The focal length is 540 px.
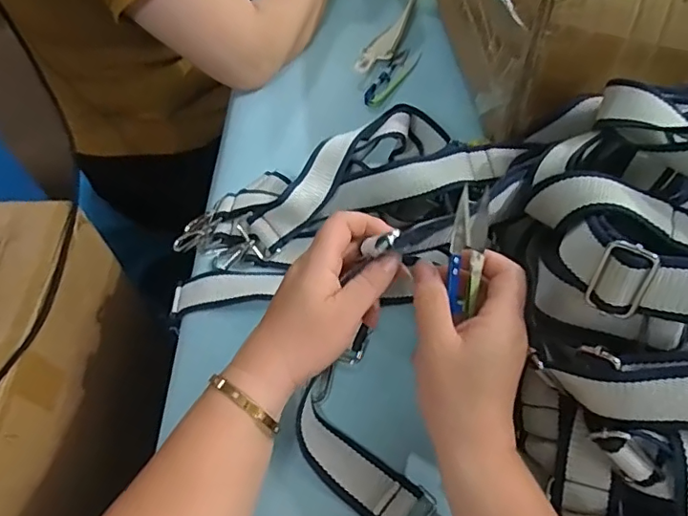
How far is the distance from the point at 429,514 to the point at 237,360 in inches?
6.53

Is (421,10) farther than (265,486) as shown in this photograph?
Yes

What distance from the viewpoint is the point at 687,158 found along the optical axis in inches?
13.38

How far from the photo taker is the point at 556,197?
35.2 cm

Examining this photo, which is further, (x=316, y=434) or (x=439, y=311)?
(x=316, y=434)

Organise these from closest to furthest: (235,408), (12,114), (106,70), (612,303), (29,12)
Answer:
(612,303) < (235,408) < (29,12) < (106,70) < (12,114)

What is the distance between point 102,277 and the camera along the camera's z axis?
63.8 cm

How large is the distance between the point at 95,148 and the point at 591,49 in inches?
24.42

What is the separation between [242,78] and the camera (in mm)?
591

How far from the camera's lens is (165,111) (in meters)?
0.74

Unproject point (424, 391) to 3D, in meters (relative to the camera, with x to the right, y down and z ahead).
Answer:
(0.046, 0.076, 0.309)

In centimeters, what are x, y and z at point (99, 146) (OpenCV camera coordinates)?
(-33.2, -15.2, 74.1)

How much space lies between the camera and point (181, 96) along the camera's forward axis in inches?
29.18

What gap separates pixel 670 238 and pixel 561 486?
0.17m

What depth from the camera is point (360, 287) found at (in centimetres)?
34.1

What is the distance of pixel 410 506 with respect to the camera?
36.6cm

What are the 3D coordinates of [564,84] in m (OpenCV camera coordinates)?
(0.183, -0.144, 0.451)

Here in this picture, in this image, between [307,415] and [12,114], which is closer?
[307,415]

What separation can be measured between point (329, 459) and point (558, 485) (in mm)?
152

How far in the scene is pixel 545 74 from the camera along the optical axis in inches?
17.45

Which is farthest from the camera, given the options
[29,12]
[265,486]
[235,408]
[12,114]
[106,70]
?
[12,114]

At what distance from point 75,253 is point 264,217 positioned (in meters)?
0.25

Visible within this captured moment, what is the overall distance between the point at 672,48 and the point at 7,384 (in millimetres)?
628
